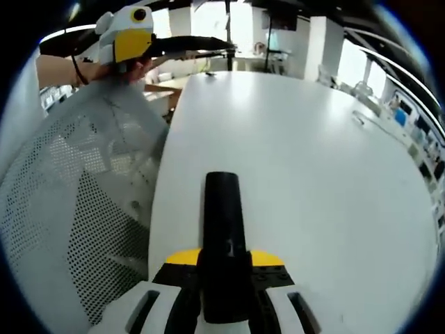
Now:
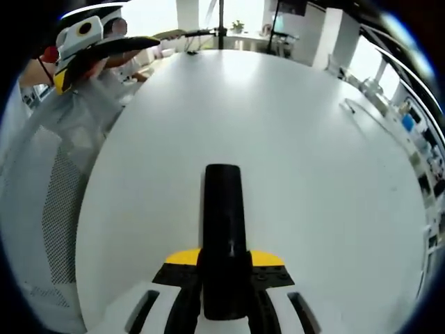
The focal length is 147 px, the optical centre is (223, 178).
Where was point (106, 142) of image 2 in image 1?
[161, 161]
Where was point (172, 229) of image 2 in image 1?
[294, 243]
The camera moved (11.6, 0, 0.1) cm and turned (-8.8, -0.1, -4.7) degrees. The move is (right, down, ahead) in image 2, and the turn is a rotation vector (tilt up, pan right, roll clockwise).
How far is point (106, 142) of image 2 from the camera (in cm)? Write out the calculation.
In image 1: (161, 161)
Lens distortion: too large to triangulate
Depth ≈ 18.5 cm
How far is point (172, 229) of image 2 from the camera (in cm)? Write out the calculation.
In image 1: (294, 243)
Lens distortion: too large to triangulate
Depth ≈ 13.1 cm
